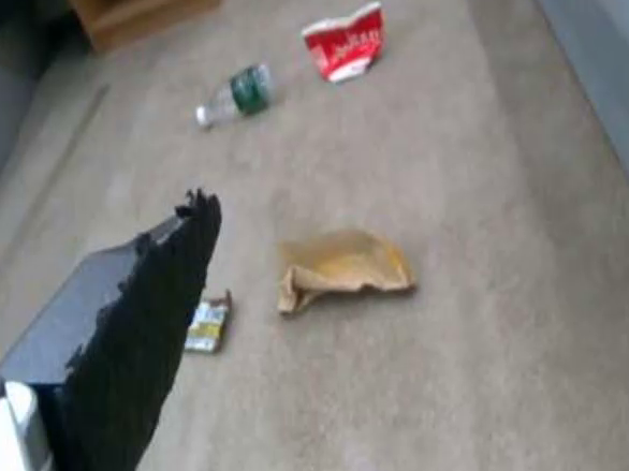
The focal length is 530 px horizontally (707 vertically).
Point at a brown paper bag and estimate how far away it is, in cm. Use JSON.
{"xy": [342, 261], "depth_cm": 66.9}
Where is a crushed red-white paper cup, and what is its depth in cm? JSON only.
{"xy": [346, 44], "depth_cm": 104.8}
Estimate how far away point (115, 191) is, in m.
1.046
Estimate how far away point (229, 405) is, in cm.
64.1
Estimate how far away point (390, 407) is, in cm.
57.8
